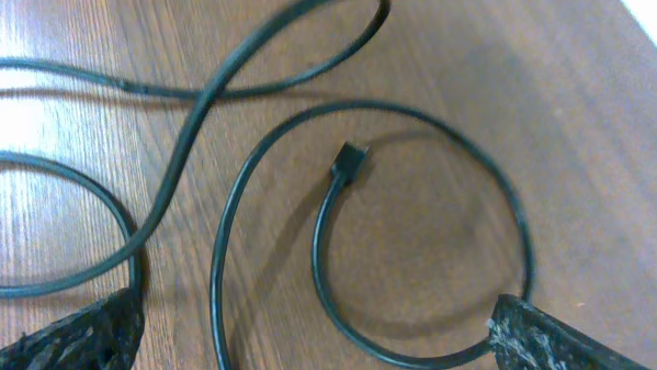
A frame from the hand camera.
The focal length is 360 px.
[request] Tell me the distance between the point at 110,104 and the point at 324,149.
[a] 241 millimetres
[b] 67 millimetres
[c] 455 millimetres
[d] 127 millimetres
[reply] d
[request] What's the z-distance of the point at 324,149 from the camera?
[a] 218 millimetres
[b] 502 millimetres
[c] 331 millimetres
[d] 144 millimetres
[reply] a
[request] Report the point-to-point distance between the point at 536,81 and the point at 58,234.
[a] 612 millimetres
[b] 329 millimetres
[reply] b
[request] How far does the camera sit from the point at 110,104?
[a] 201 millimetres
[b] 366 millimetres
[reply] a
[request] I'm checking: the point at 63,314 further than 74 millimetres from the camera?
[a] Yes
[b] No
[reply] a
[request] How far do you reckon the point at 634,205 is from the point at 63,314?
[a] 121 millimetres
[b] 347 millimetres
[c] 205 millimetres
[reply] b
